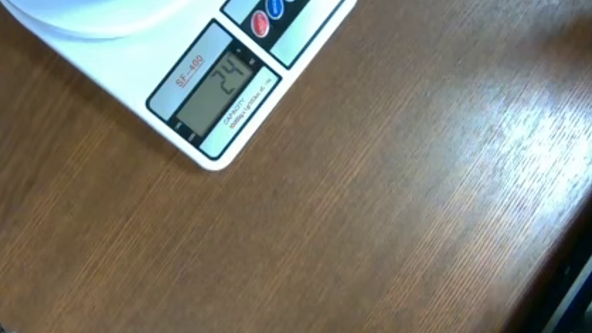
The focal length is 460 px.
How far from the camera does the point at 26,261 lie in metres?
0.27

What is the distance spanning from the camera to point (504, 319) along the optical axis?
1.066ft

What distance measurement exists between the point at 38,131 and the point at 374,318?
0.821 ft

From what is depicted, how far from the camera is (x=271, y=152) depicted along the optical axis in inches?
11.95

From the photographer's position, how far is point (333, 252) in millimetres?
306

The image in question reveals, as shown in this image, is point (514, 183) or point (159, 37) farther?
point (514, 183)

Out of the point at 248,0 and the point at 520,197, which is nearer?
the point at 248,0

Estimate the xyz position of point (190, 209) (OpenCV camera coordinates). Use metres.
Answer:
(-0.069, 0.027, 0.291)

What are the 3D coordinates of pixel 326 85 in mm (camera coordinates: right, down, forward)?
(19, -53, 314)

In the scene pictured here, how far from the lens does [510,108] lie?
337 mm

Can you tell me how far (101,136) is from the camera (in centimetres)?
28.4

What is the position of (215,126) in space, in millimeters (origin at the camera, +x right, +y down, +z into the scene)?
(-50, -24, 281)

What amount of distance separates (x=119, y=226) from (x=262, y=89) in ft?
0.41

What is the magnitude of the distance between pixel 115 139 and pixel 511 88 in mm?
269

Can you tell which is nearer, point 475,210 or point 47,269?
point 47,269

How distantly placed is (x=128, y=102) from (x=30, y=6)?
0.240ft

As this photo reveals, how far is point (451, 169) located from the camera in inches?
12.82

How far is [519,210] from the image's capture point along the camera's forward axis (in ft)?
1.09

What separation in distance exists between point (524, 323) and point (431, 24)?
213 mm

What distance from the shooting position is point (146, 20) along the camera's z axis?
0.857ft

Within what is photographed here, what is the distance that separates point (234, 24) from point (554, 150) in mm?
234
